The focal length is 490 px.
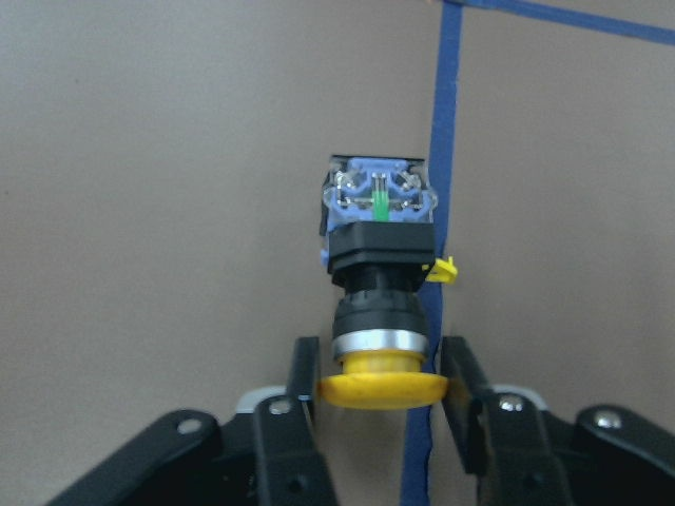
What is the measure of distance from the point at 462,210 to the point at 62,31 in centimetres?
18.0

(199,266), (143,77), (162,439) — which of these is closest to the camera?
(162,439)

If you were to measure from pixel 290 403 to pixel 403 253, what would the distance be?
2.16 inches

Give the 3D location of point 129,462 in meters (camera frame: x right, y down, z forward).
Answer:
(-0.042, 0.041, 0.095)

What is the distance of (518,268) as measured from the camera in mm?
185

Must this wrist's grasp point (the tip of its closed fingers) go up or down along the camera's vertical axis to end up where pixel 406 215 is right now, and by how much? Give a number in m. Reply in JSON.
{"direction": "up", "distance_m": 0.050}

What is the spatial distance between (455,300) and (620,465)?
0.283 ft

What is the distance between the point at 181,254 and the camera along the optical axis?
17.5 cm

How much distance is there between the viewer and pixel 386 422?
6.36 inches

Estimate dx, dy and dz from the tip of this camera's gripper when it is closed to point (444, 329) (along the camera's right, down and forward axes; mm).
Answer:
(23, -11, 15)

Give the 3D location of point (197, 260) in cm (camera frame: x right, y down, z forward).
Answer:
(-5.3, 0.3, 17.5)

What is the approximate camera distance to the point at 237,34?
21.2 cm

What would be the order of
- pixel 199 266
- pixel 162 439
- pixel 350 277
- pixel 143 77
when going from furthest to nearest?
pixel 143 77
pixel 199 266
pixel 350 277
pixel 162 439

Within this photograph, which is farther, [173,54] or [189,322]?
[173,54]

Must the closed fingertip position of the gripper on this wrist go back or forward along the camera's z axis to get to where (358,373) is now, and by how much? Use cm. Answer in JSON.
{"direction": "back", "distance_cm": 2.3}

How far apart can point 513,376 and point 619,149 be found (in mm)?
112

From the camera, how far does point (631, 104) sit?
21.8cm

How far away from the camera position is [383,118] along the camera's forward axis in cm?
20.4

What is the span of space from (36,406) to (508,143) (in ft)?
0.642

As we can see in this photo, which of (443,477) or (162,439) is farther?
(443,477)

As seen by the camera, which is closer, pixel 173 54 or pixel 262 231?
pixel 262 231

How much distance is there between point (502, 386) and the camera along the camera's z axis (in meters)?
0.129

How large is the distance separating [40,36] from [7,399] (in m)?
0.145

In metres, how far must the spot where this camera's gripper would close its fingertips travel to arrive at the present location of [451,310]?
0.036

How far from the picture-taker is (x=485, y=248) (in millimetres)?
187

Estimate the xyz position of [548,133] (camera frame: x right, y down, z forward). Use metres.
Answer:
(0.086, -0.050, 0.208)

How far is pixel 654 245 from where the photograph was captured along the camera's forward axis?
7.63 inches
